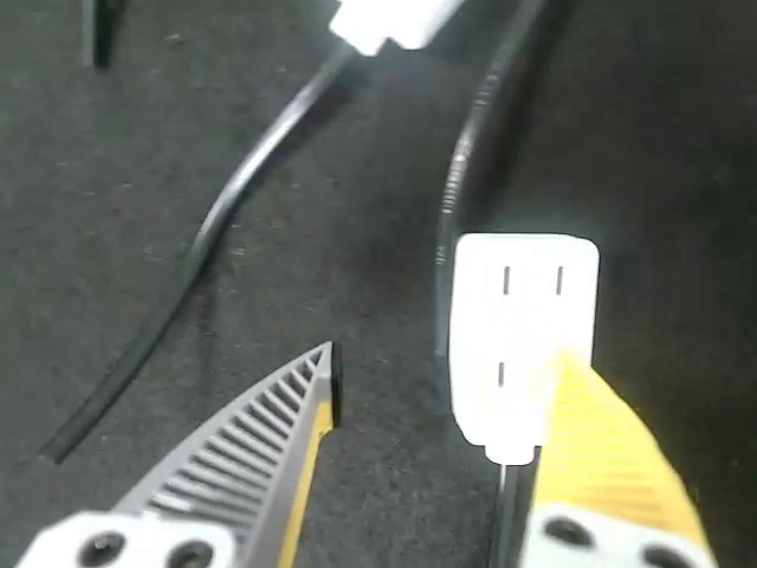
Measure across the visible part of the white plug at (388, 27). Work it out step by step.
Real size ≈ 2.6 cm
Opposite edges: (330, 27), (440, 27)
Size in pixels = 440 − 330 = 110 px
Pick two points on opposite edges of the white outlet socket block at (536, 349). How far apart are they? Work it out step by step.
Real size ≈ 2.9 cm
Opposite edges: (449, 343), (590, 353)
Size in pixels = √((590 − 449)² + (353 − 343)²) = 141 px
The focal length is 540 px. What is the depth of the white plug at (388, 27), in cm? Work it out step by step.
Distance = focal length × real size / size in pixels = 540 × 2.6 / 110 = 12.8 cm
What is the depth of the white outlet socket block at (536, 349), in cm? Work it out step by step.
Distance = focal length × real size / size in pixels = 540 × 2.9 / 141 = 11.1 cm
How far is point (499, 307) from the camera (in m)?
0.115
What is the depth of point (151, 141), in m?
0.144
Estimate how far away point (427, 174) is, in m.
0.136
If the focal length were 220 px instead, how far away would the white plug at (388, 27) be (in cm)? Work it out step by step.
Distance = focal length × real size / size in pixels = 220 × 2.6 / 110 = 5.2 cm
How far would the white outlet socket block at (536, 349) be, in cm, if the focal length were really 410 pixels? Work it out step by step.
Distance = focal length × real size / size in pixels = 410 × 2.9 / 141 = 8.4 cm
